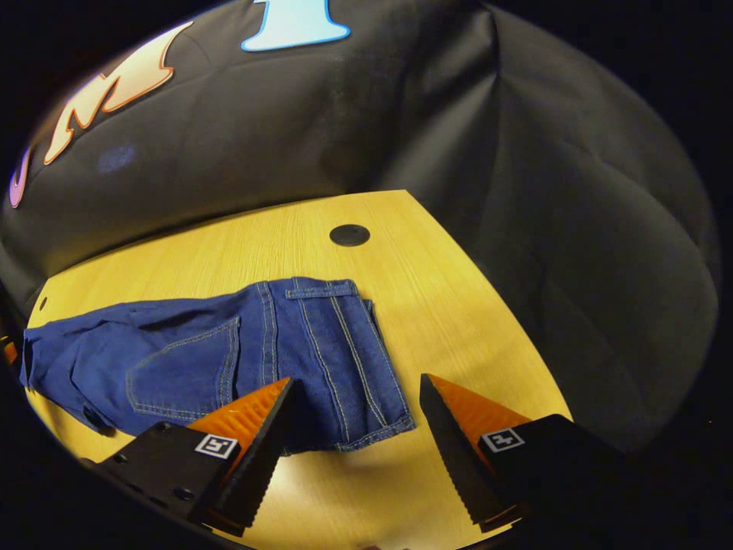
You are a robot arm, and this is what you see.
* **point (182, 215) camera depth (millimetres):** 316
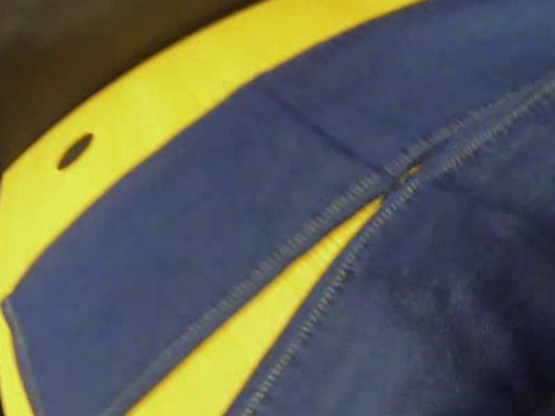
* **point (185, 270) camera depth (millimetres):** 259
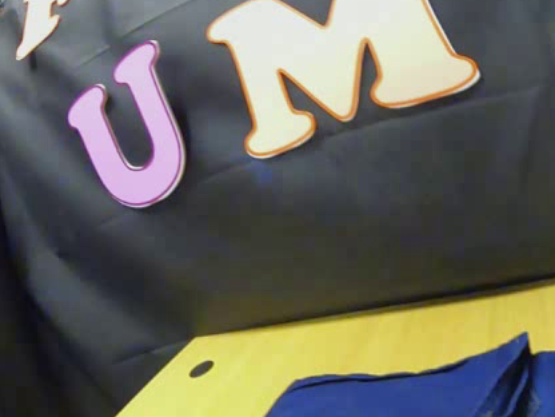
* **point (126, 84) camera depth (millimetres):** 713
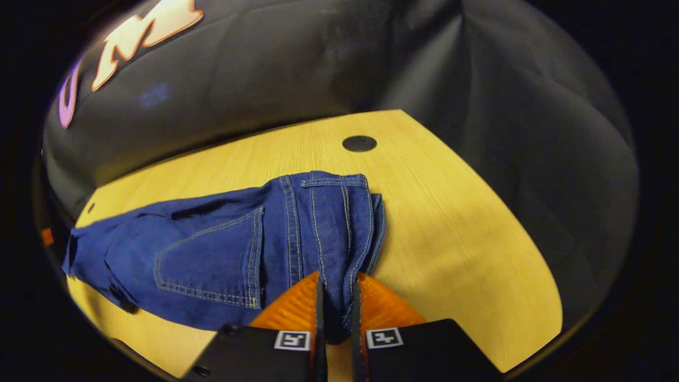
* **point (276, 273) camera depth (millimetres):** 133
